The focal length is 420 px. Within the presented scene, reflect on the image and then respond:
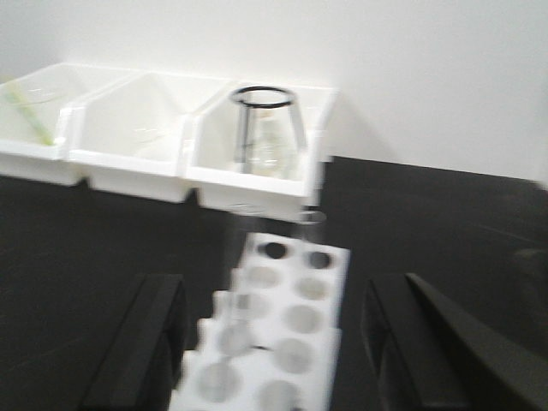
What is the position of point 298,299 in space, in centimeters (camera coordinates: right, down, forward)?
(1.6, 7.0, 27.7)

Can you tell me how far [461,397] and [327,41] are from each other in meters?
0.60

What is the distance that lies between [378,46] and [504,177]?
0.27 metres

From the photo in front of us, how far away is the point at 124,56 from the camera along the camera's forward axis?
70.8 centimetres

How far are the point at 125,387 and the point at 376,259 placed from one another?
423mm

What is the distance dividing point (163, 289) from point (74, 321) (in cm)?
33.0

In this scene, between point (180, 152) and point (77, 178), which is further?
point (77, 178)

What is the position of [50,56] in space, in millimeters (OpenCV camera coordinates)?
(-387, -235, 743)

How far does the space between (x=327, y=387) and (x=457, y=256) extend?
23.3 centimetres

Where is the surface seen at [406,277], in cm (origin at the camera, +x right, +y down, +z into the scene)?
(3.4, 2.2, 10.8)

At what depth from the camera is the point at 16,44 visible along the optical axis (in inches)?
29.40

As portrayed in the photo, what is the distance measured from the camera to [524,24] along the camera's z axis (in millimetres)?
549

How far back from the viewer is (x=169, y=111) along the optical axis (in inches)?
28.14

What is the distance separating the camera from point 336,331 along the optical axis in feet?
1.25

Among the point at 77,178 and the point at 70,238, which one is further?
the point at 77,178

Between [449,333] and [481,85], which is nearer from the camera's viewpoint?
[449,333]

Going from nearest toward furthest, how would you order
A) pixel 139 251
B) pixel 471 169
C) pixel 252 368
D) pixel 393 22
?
pixel 252 368 < pixel 139 251 < pixel 393 22 < pixel 471 169

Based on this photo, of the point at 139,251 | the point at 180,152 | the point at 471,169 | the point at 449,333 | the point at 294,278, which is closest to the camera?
the point at 449,333

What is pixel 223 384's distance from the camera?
0.22 meters

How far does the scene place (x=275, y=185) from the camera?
0.48 meters

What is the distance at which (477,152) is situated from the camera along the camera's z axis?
64.1 cm

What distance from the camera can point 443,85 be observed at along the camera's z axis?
60.7 cm

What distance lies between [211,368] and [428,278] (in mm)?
287
